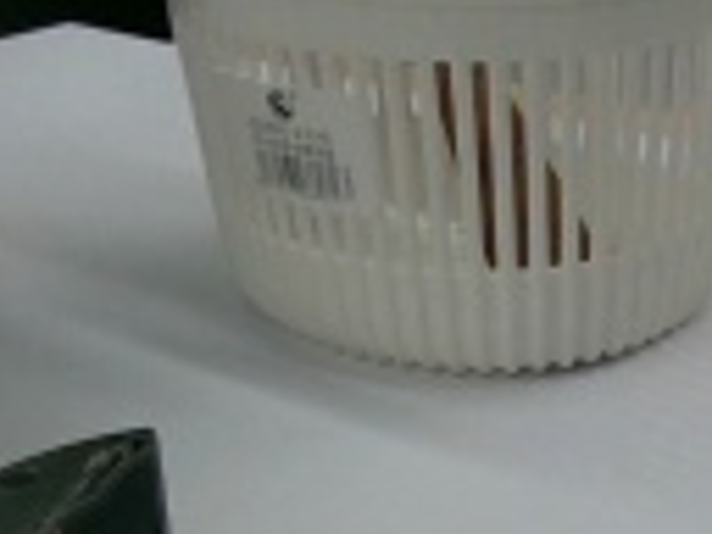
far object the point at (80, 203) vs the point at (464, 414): the point at (80, 203)
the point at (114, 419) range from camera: 0.313m
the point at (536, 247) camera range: 0.294m
